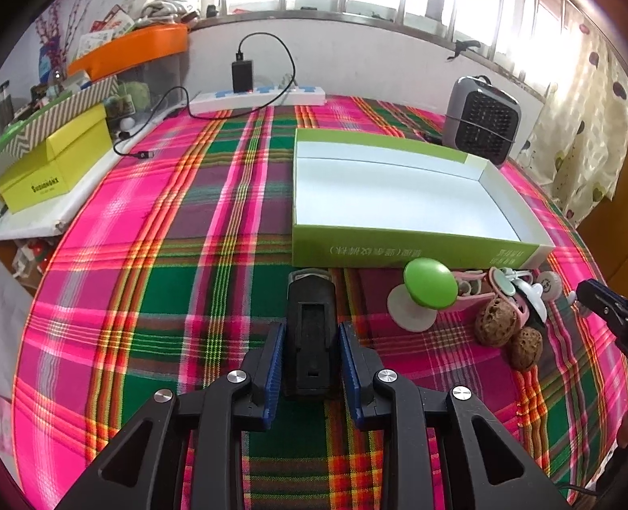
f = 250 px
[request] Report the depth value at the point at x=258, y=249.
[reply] roughly 16.2 centimeters
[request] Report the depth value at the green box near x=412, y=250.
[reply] roughly 14.2 centimeters
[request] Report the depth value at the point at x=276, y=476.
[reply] roughly 7.8 centimeters
